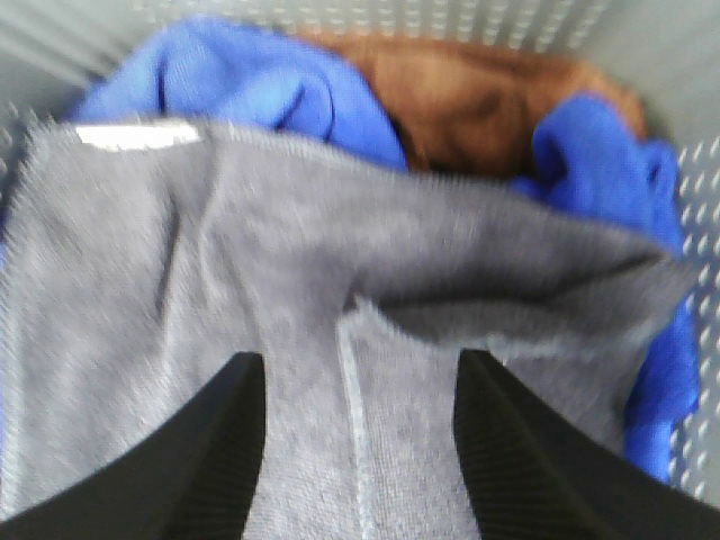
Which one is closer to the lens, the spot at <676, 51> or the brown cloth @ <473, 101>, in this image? spot at <676, 51>
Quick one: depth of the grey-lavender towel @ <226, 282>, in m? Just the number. 0.192
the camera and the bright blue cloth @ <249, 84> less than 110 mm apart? Nope
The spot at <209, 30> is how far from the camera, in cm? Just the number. 21.8
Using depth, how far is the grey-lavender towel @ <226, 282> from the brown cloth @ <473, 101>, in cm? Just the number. 11.9
